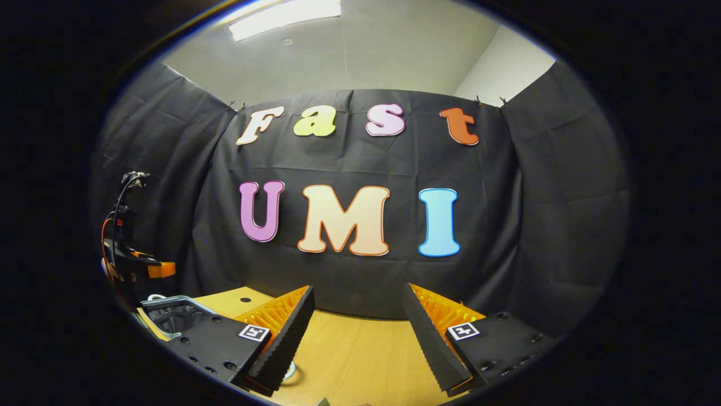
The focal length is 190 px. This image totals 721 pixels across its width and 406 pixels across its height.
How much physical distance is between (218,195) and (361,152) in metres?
0.845

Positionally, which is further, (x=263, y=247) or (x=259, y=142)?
(x=259, y=142)

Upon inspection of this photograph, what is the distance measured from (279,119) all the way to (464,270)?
4.362ft

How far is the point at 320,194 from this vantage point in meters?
0.750

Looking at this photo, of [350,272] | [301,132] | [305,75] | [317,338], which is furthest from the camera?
[305,75]

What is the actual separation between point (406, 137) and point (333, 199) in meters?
0.487

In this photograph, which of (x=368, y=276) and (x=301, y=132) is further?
(x=301, y=132)

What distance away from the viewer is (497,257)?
62.8 cm

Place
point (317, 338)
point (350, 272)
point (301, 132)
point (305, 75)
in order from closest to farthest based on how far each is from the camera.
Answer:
point (317, 338), point (350, 272), point (301, 132), point (305, 75)

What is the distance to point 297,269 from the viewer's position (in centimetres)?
70.7

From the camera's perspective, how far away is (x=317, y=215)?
0.731 metres

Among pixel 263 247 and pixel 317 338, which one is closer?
pixel 317 338

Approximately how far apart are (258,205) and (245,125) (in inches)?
28.47

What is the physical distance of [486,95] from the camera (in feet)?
3.513

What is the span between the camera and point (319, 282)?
2.273 ft

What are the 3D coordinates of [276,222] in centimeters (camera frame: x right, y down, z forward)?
(-36.7, 7.3, 72.8)

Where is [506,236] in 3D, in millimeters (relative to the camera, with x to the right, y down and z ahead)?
(677, 153, 630)

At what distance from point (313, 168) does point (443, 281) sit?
79.0cm

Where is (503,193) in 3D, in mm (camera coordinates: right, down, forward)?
(670, -77, 657)

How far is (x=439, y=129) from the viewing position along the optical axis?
77.1cm

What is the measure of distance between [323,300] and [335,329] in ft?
0.534

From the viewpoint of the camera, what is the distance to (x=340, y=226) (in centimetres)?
71.3

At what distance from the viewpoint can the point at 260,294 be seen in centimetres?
73.5
